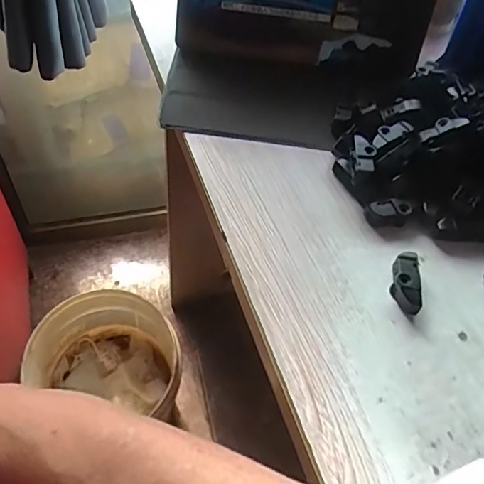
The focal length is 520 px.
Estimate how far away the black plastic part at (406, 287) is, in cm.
39.2
